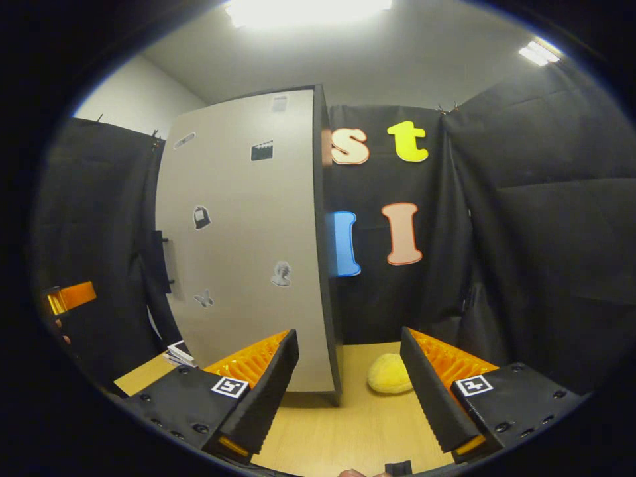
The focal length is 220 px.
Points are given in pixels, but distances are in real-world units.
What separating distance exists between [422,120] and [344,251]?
91.2cm

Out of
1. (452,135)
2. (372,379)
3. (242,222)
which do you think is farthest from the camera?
(452,135)

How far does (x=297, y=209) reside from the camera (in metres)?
0.36

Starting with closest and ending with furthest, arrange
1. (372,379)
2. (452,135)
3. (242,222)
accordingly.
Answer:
1. (242,222)
2. (372,379)
3. (452,135)

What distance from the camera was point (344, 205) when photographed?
0.92 meters

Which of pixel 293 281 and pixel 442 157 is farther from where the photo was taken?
pixel 442 157

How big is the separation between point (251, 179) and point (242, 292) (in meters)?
0.24

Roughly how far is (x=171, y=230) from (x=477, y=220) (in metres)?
1.05

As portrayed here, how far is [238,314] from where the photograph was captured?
38.8cm

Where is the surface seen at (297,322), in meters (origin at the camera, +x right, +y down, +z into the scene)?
(-0.044, 0.187, 0.385)

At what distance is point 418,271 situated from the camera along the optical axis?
913mm

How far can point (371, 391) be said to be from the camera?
19.54 inches

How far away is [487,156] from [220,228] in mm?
953

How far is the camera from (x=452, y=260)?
837mm

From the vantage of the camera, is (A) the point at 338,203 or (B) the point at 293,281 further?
(A) the point at 338,203

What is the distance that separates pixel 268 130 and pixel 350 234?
0.63 m

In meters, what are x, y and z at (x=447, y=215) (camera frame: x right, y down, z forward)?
(0.608, -0.128, 0.860)

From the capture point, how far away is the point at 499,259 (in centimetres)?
58.8

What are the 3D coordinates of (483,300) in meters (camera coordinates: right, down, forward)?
(0.734, 0.320, 0.699)

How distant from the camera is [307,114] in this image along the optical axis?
0.34 m

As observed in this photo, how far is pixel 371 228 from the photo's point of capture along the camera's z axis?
91.9cm

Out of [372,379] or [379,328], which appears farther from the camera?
[379,328]

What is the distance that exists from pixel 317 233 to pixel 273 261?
9.7cm
